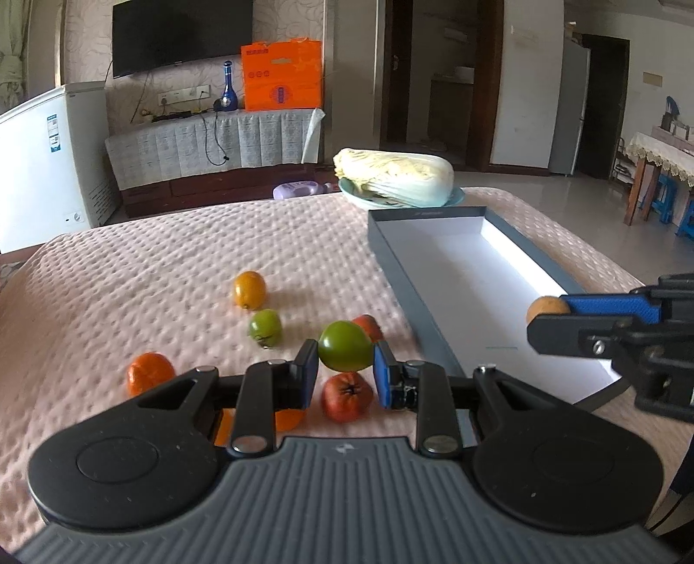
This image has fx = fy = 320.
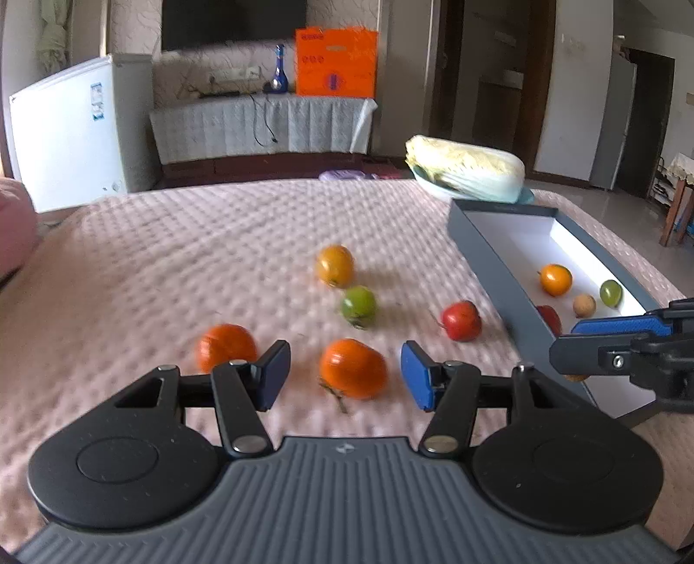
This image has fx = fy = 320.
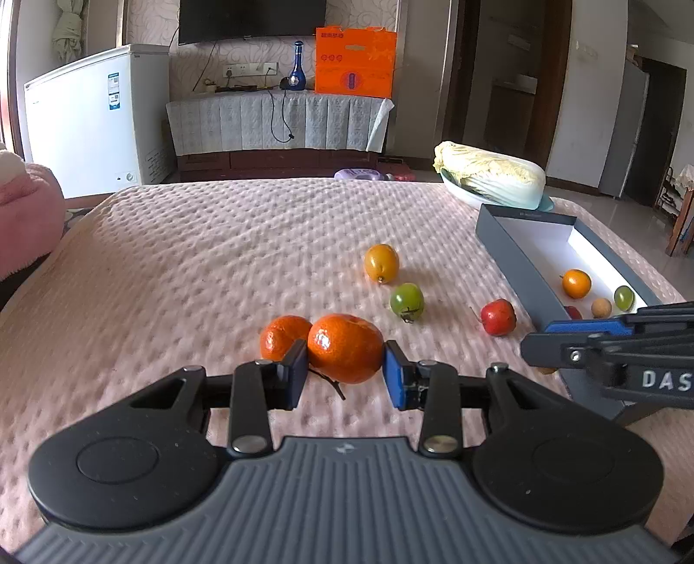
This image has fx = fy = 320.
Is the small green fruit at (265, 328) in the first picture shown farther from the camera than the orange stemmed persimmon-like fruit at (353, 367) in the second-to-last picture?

Yes

